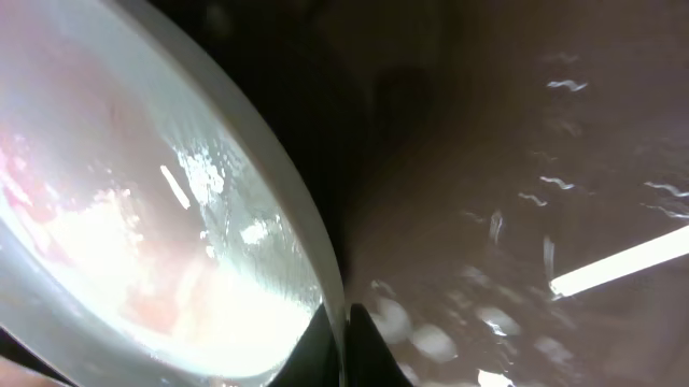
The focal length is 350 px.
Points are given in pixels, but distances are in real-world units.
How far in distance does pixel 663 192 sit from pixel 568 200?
17 mm

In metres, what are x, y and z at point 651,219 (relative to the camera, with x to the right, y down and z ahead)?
(0.067, 0.006, 0.074)

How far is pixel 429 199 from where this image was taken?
3.52 inches

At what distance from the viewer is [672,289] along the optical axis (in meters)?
0.080

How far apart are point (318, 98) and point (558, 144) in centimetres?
5.5

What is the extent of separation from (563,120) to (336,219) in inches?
2.41

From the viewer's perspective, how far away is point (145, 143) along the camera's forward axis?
0.110m

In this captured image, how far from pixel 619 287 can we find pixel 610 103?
46 mm

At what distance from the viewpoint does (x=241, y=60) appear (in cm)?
8.9

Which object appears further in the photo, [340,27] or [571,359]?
[571,359]

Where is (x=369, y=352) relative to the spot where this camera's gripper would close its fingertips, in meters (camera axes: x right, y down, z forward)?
(0.006, -0.005, -0.029)

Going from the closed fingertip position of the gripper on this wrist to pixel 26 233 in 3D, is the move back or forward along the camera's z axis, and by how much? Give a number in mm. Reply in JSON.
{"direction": "forward", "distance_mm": 60}

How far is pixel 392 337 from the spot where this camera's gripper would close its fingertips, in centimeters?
3.3

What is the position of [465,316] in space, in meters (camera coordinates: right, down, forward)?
(0.037, 0.037, 0.104)

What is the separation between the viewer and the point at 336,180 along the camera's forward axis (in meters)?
0.096

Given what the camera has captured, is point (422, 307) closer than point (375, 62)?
No

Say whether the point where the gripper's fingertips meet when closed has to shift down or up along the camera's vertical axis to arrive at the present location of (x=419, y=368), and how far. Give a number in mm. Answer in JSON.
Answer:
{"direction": "down", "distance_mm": 26}

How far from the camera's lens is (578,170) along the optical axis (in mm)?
75

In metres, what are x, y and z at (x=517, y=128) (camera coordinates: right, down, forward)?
(0.038, -0.014, 0.075)

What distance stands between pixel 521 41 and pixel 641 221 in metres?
0.048

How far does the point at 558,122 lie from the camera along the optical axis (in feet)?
0.235

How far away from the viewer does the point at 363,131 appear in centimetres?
8.7

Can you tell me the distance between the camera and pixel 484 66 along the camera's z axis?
7.1 cm

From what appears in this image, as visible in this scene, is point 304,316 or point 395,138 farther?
point 304,316
